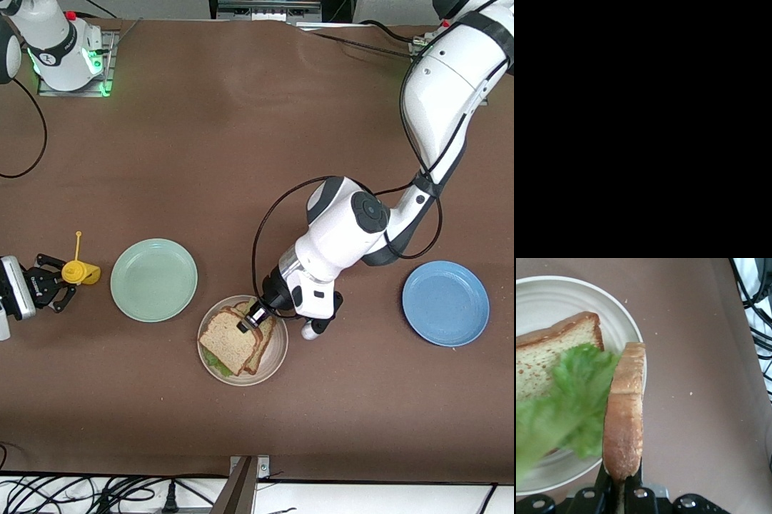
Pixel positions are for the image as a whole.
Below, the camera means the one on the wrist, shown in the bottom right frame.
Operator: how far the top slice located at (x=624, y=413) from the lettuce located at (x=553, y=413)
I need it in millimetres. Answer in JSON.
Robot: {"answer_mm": 109}
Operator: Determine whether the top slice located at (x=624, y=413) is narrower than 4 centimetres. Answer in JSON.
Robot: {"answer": true}
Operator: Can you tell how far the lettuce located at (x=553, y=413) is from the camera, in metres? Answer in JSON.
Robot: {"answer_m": 0.224}
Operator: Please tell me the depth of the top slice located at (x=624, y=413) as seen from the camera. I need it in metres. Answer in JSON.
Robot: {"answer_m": 0.135}
